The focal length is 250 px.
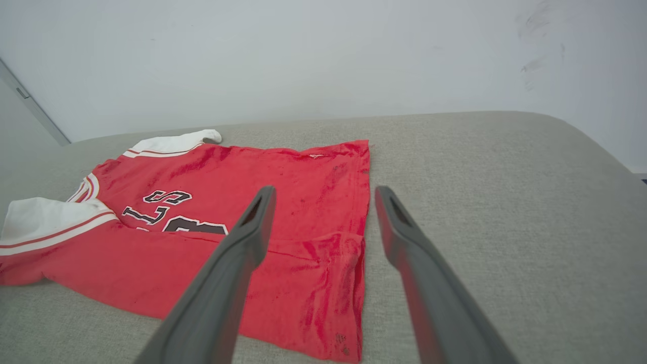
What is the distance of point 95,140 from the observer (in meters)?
0.562

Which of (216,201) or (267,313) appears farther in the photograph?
(216,201)

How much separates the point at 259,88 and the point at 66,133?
0.798 metres

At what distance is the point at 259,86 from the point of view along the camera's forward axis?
62.8cm

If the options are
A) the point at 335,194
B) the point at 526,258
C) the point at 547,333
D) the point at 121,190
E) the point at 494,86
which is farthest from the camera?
the point at 494,86

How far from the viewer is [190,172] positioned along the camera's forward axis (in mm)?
356

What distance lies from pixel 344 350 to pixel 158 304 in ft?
0.548

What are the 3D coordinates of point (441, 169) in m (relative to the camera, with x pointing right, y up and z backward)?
(0.147, 0.012, -0.302)

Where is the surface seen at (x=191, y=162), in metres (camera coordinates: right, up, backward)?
(-0.193, 0.024, -0.362)

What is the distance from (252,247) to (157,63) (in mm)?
754

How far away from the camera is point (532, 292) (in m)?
0.185

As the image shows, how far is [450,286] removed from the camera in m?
0.064

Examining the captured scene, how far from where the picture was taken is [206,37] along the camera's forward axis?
1.873 ft

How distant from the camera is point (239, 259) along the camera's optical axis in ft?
0.238

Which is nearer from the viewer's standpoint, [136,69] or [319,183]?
[319,183]

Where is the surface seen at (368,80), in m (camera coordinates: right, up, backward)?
(0.109, 0.232, -0.580)

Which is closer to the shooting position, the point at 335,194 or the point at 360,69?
the point at 335,194

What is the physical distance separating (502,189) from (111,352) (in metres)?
0.401

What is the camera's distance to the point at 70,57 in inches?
25.68

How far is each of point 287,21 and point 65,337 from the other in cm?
60.0

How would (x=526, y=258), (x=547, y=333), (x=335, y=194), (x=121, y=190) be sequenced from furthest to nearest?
(x=121, y=190) > (x=335, y=194) > (x=526, y=258) > (x=547, y=333)

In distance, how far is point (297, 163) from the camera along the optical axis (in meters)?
0.340

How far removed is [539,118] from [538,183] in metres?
0.213
